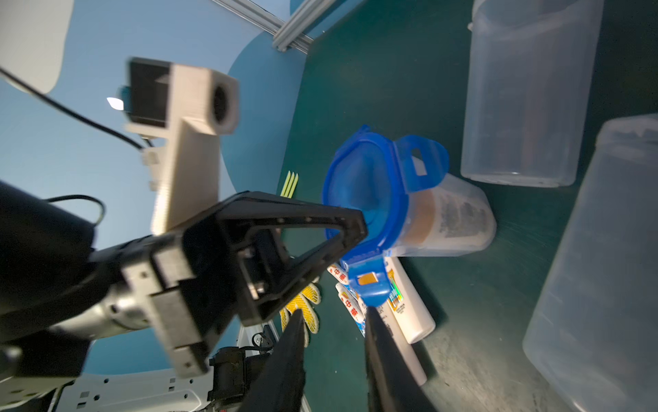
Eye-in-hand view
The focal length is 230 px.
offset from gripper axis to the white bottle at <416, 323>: Right 0.09 m, down 0.13 m.
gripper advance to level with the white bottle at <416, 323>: 0.09 m.
